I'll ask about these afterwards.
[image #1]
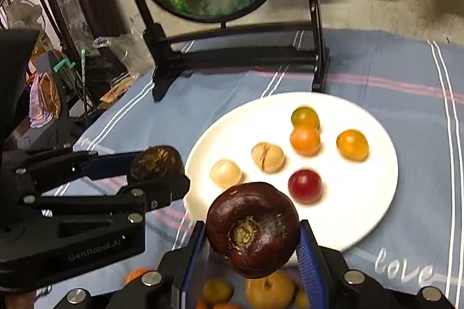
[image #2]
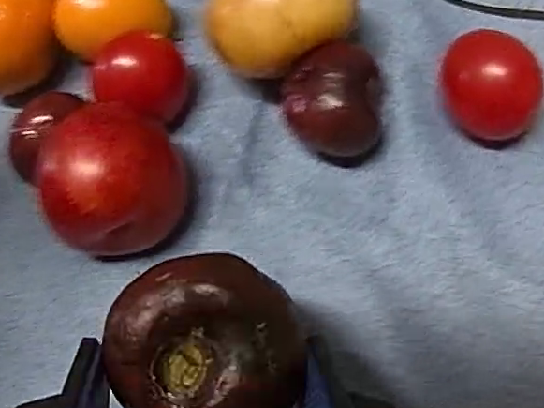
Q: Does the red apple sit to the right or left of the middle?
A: left
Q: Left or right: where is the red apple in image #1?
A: right
